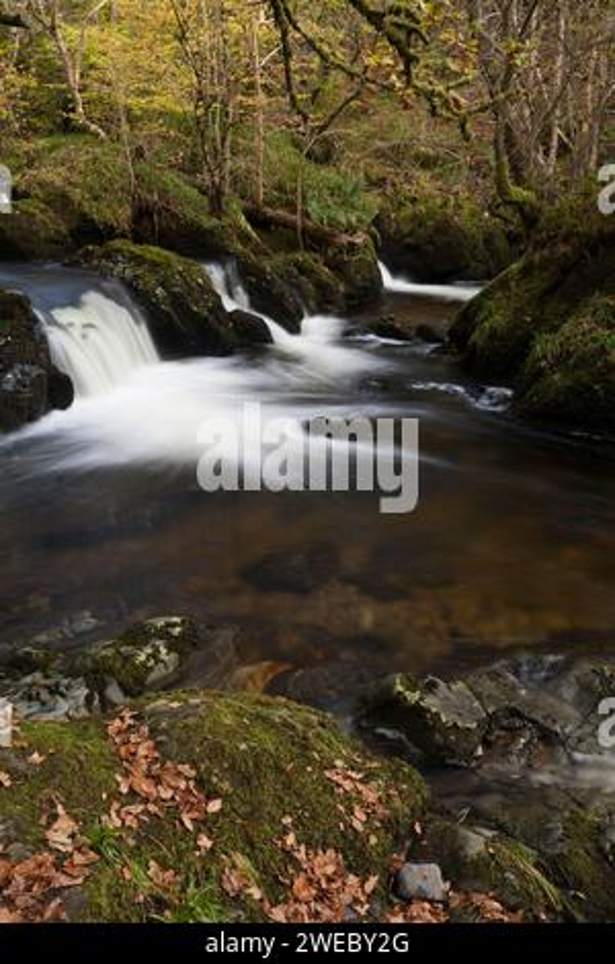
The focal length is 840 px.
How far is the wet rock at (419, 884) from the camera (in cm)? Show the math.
Edge pixels: (396, 884), (448, 884)
Physical size: about 18.8 cm
Apparent size = 448 - 396 = 52 px
Distance from the camera = focal length * physical size / apparent size = 840 * 18.8 / 52 = 303.7 cm
